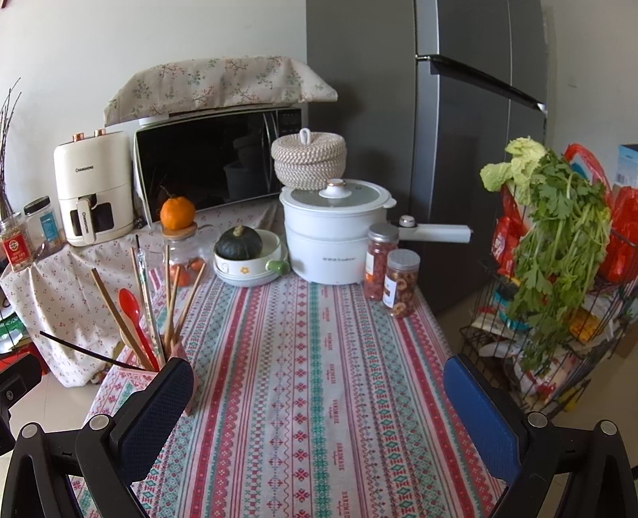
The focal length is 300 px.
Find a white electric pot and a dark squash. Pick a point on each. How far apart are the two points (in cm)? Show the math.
White electric pot: pixel (335, 238), depth ≈ 57.1 cm
Dark squash: pixel (239, 243), depth ≈ 61.9 cm
Difference across the image ≈ 20.4 cm
Depth difference = 61.9 − 57.1 = 4.8 cm
Total distance = √(difference across the image² + depth difference²) = √(20.4² + 4.8²) = 21.0 cm
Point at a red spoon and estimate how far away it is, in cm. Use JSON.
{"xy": [130, 305], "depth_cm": 32.4}
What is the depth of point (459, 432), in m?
0.321
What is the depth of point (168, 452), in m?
0.303
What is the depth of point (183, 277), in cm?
63.7
